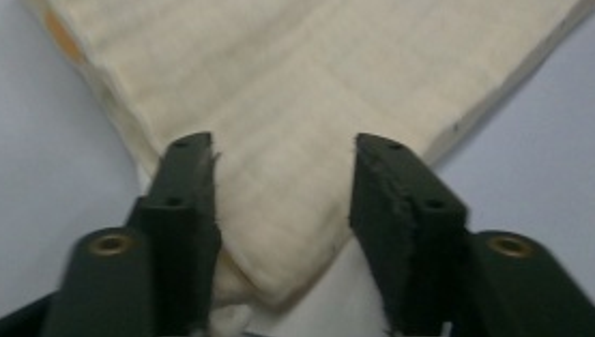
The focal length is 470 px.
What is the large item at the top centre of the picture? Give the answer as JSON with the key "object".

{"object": "folded cream-coloured cloth"}

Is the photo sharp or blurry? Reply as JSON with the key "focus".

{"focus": "blurry"}

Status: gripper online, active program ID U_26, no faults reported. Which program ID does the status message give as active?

U_26

Work out how far the surface at <570, 74> is from the camera's viewpoint. (in millimetres)

169

For this image, determine the depth of the surface at <499, 179>. (in millimetres)

144

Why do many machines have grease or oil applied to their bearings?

It reduces friction and wear between the moving parts.

Is the cloth seen at <314, 33> nearer the camera than the point seen at <336, 318>, or is it the reverse?

point seen at <336, 318>

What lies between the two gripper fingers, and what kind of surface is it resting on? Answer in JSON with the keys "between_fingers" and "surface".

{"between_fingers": "a corner of the cream fabric", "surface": "a plain pale surface"}

